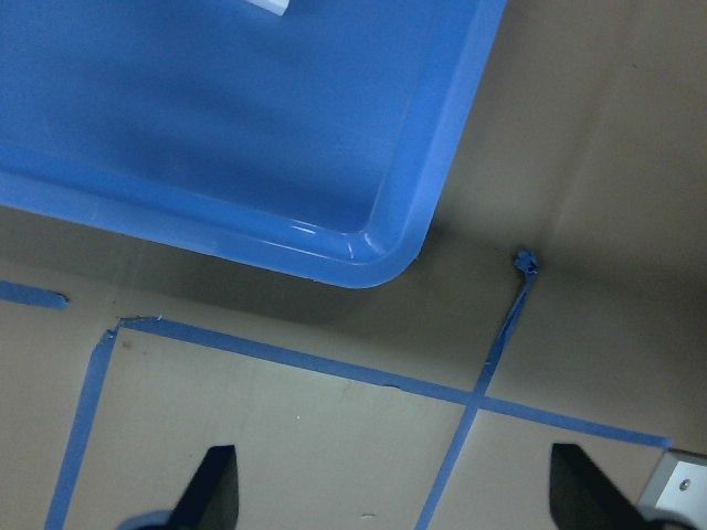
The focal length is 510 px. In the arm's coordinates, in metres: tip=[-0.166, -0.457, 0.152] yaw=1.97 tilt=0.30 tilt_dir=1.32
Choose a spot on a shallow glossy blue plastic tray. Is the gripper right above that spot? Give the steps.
Shallow glossy blue plastic tray: pixel (229, 129)
Where the gripper would land: (315, 292)
Offset right in the image: about -0.044 m
Offset up in the image: about 0.094 m
Image right, in the arm's axes = (cos(yaw), sin(yaw)) = (cos(1.97), sin(1.97)) = (-0.389, 0.921)
Image up, in the arm's axes = (-sin(yaw), cos(yaw)) = (-0.921, -0.389)
Move = offset right * image right + offset up * image up = -0.044 * (-0.389, 0.921) + 0.094 * (-0.921, -0.389) = (-0.069, -0.077) m
New position = tip + move = (-0.166, -0.457) + (-0.069, -0.077) = (-0.235, -0.534) m
Distance to move = sqrt((-0.069)^2 + (-0.077)^2) = 0.103 m
Lined up (within 0.02 m)? 0.103 >= 0.02, so no
